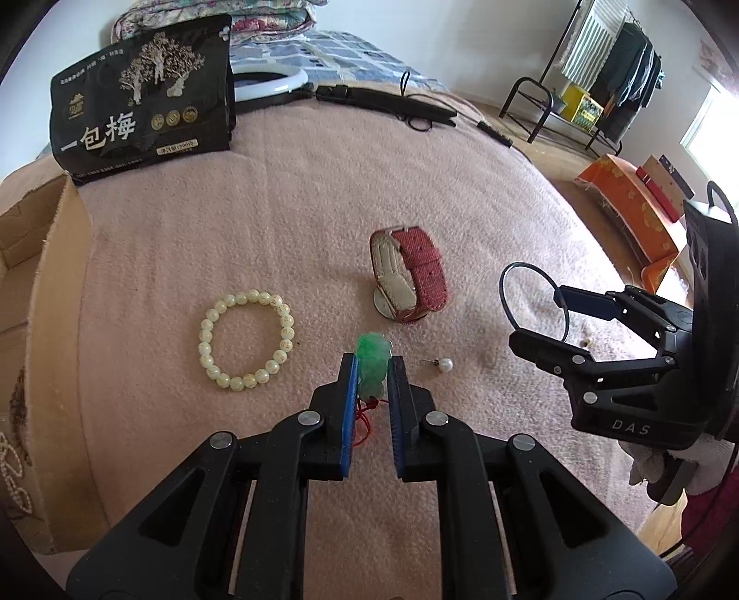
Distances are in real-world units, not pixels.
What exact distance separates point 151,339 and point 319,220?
148mm

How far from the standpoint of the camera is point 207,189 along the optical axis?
0.684 feet

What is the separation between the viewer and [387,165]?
275mm

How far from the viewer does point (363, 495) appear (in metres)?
0.121

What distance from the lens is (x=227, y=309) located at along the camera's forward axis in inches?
6.27

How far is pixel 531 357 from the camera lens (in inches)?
5.76

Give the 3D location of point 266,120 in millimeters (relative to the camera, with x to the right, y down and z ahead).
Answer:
(-128, -211, 289)

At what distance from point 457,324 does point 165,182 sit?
28.5 centimetres

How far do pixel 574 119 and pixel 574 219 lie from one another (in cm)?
189.7

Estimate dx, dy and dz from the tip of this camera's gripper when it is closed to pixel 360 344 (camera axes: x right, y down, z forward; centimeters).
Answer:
(-0.4, -1.1, -0.3)

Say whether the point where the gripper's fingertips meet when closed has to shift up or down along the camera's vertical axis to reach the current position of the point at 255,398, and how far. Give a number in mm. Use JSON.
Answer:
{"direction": "down", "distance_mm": 23}

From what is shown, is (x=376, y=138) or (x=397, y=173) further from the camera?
(x=376, y=138)

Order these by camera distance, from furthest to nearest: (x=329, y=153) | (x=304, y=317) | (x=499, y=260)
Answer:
(x=329, y=153) > (x=499, y=260) > (x=304, y=317)

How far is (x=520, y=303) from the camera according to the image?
212mm

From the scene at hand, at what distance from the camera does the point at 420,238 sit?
147 millimetres

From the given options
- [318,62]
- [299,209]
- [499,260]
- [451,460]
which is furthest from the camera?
[318,62]

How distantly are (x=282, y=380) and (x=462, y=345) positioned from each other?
115 mm

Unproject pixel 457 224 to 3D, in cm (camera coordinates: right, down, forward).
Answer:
(7.9, -6.0, 24.5)

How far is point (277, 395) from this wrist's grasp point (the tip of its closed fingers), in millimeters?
55

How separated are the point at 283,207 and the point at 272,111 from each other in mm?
202

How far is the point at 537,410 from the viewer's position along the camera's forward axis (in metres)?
0.166

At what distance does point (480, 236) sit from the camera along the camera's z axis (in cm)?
24.5

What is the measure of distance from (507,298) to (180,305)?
239mm

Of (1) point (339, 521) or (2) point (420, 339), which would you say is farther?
(2) point (420, 339)

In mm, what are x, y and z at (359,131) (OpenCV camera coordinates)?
(-13, -192, 307)

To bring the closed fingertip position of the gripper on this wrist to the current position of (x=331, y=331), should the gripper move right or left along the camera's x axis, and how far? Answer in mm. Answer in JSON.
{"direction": "left", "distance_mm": 22}

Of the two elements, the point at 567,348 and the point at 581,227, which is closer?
the point at 567,348
